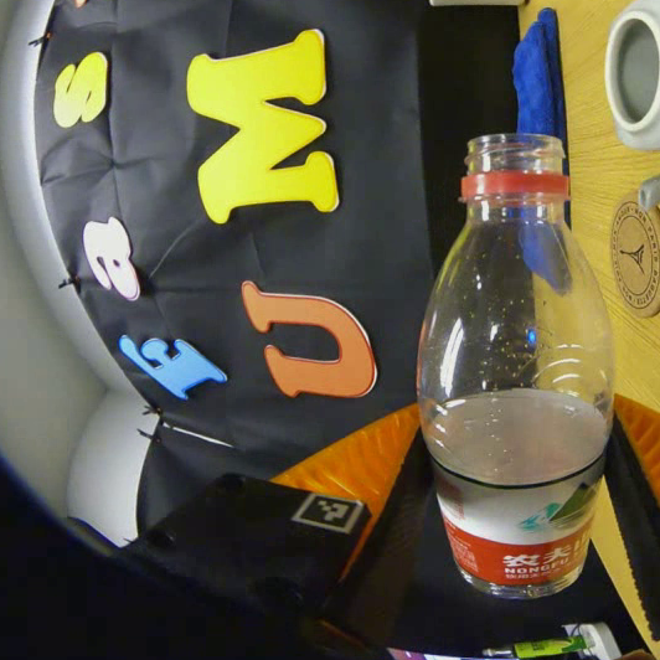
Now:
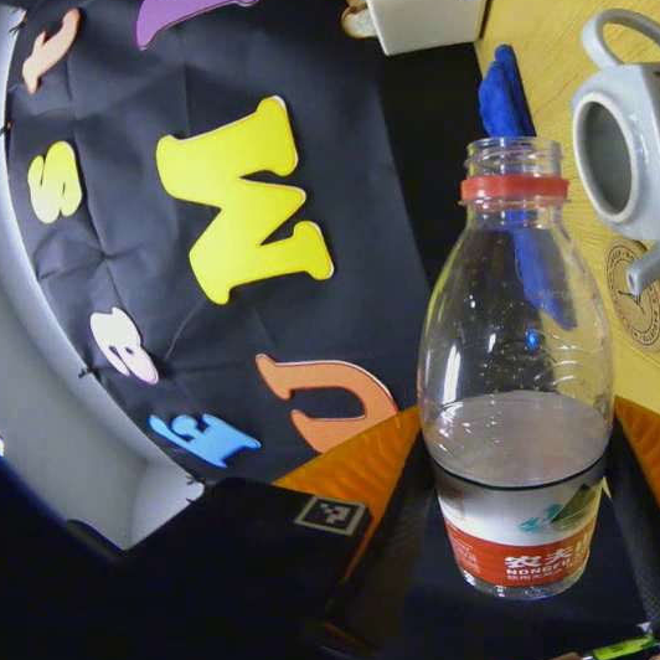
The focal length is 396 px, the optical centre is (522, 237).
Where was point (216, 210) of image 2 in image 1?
[235, 130]
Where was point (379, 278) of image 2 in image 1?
[381, 218]
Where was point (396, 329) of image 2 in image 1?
[389, 271]
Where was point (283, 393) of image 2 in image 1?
[261, 325]
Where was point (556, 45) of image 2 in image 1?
[600, 8]
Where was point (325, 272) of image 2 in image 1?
[329, 204]
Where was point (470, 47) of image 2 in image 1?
[514, 9]
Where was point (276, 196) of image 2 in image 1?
[296, 123]
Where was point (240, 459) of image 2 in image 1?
[203, 392]
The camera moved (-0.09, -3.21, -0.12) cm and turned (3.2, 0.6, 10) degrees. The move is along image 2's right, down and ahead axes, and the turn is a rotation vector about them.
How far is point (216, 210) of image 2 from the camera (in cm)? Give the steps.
In image 1: (235, 130)
Lens distortion: too large to triangulate
Estimated depth ≈ 52.5 cm
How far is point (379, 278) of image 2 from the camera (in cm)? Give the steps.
In image 1: (381, 218)
Lens distortion: too large to triangulate
Estimated depth ≈ 59.1 cm
